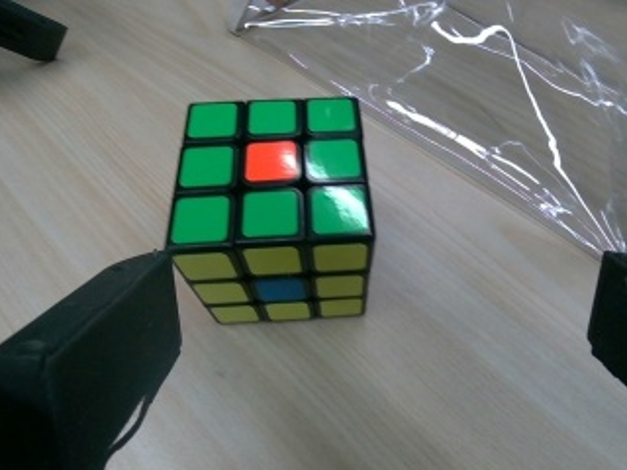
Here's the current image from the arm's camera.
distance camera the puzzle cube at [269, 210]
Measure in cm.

11.9

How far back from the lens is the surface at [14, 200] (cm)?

19.9

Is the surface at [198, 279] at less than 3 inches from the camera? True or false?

false

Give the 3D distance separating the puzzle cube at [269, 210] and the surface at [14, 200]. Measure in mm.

145

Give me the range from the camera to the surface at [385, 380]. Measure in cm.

14.7

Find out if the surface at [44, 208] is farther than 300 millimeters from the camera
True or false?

false

